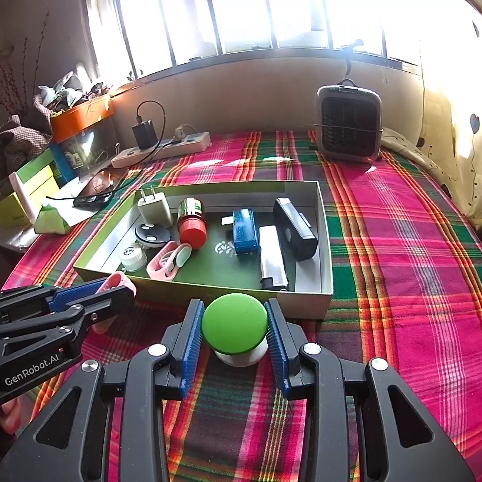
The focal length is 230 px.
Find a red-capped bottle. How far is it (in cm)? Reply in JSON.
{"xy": [191, 222], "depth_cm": 22.1}
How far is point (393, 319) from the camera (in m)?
0.142
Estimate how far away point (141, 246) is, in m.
0.230
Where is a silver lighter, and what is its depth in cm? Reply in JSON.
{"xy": [271, 255], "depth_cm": 19.8}
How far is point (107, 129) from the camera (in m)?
0.584
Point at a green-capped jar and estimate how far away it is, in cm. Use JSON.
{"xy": [234, 326], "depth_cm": 10.5}
